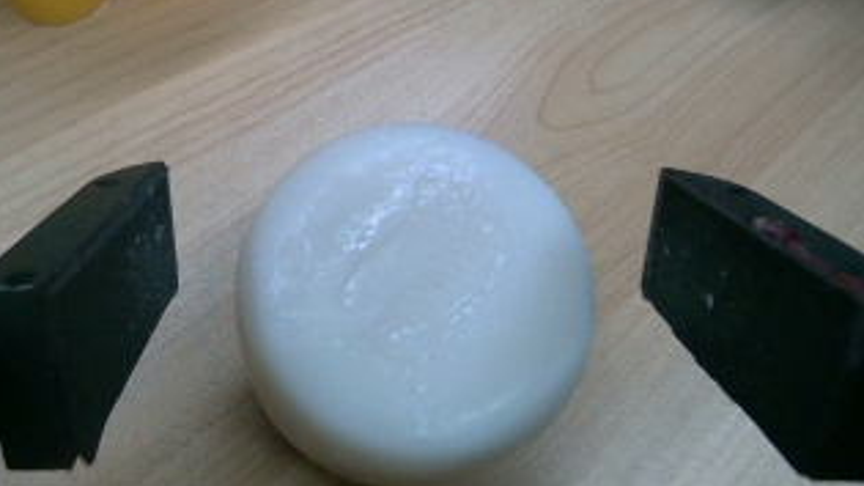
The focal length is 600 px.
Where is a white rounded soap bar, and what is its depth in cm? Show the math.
Location: (418, 278)
Opposite edges: (240, 306), (591, 306)
Size in pixels = 591 - 240 = 351 px
Physical size ≈ 6.0 cm
Depth = focal length · physical size / size in pixels = 600 · 6.0 / 351 = 10.3 cm
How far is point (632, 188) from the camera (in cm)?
15.5
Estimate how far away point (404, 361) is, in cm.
9.4
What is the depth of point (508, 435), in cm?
9.2
